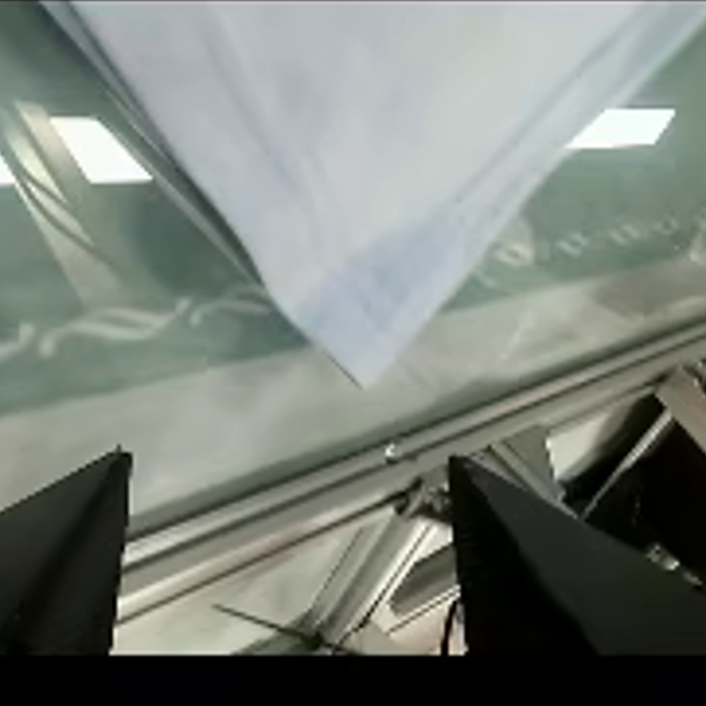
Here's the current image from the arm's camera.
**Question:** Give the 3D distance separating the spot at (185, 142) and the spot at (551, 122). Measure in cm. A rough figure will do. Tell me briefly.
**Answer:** Roughly 13 centimetres in a straight line.

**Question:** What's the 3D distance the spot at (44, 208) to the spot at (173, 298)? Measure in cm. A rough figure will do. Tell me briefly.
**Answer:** About 5 centimetres, straight-line.

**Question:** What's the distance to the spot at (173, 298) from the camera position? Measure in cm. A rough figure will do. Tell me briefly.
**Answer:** It's about 20 centimetres away.

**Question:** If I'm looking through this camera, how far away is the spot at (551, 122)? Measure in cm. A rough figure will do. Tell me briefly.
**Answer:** Roughly 26 centimetres from the viewpoint.

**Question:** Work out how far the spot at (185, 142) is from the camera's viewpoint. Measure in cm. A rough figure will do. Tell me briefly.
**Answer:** Roughly 17 centimetres from the viewpoint.

